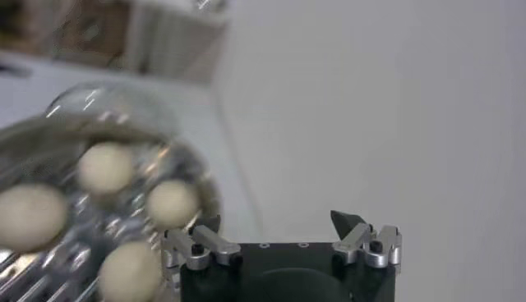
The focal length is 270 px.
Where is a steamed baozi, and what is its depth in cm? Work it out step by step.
Pixel: (105, 167)
Edges: (106, 142), (106, 194)
Apparent size = 194 − 142 = 52 px
Physical size ≈ 8.0 cm
Distance = focal length × physical size / apparent size = 270 × 8.0 / 52 = 41.5 cm
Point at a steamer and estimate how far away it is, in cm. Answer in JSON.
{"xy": [50, 132], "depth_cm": 36.7}
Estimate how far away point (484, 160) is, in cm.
29.9
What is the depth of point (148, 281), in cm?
32.5
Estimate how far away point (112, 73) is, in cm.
76.0
